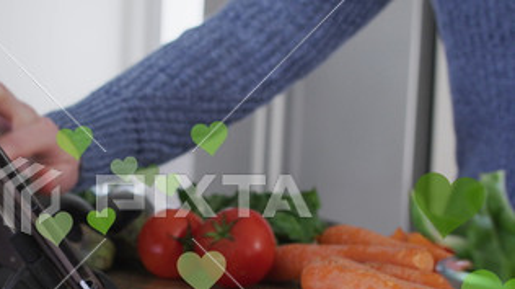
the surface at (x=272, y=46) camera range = 115.7 cm
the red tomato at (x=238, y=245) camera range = 105.6 cm
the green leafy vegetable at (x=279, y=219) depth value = 121.6 cm
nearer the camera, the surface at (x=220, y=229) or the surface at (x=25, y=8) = the surface at (x=220, y=229)
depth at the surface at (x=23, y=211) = 79.3 cm
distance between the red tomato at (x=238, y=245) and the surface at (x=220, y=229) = 3.5 cm
